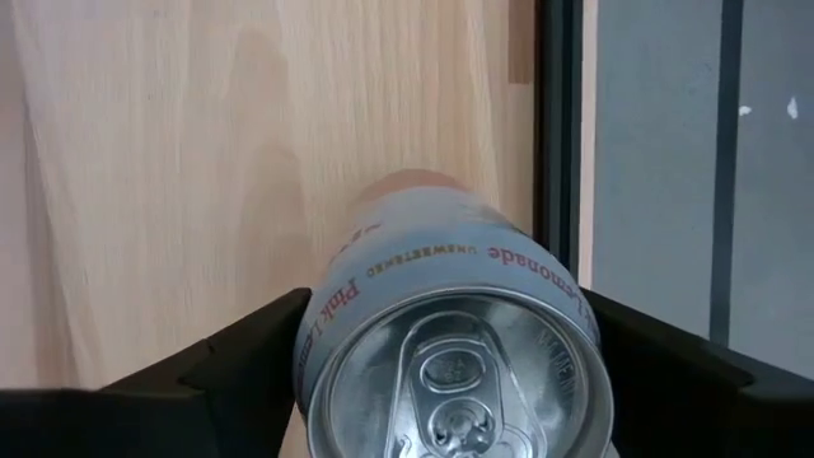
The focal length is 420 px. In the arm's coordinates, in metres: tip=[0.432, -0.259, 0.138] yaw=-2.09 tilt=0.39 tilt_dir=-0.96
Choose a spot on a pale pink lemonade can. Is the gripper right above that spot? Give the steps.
Pale pink lemonade can: pixel (444, 369)
Spot straight below the gripper: (445, 302)
Offset right in the picture ≈ -0.008 m
Offset up in the picture ≈ -0.008 m
Picture right, in the arm's axes = (cos(yaw), sin(yaw)) = (cos(-2.09), sin(-2.09)) = (-0.496, -0.868)
Picture up, in the arm's axes = (-sin(yaw), cos(yaw)) = (0.868, -0.496)
Move = offset right × picture right + offset up × picture up = -0.008 × (-0.496, -0.868) + (-0.008) × (0.868, -0.496) = (-0.003, 0.011) m
Goal = tip + move = (0.432, -0.259) + (-0.003, 0.011) = (0.429, -0.248) m
Length of the move = √((-0.003)² + 0.011²) = 0.011 m
Lined up (within 0.02 m)? 0.011 < 0.02, so yes
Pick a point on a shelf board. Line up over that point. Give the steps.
Shelf board: pixel (191, 152)
Spot straight below the gripper: (445, 302)
Offset right in the picture ≈ -0.088 m
Offset up in the picture ≈ 0.052 m
Picture right, in the arm's axes = (cos(yaw), sin(yaw)) = (cos(-2.09), sin(-2.09)) = (-0.496, -0.868)
Picture up, in the arm's axes = (-sin(yaw), cos(yaw)) = (0.868, -0.496)
Move = offset right × picture right + offset up × picture up = -0.088 × (-0.496, -0.868) + 0.052 × (0.868, -0.496) = (0.089, 0.051) m
Goal = tip + move = (0.432, -0.259) + (0.089, 0.051) = (0.521, -0.208) m
Length of the move = √(0.089² + 0.051²) = 0.103 m
Lined up to begin with (within 0.02 m)? 0.103 ≥ 0.02, so no
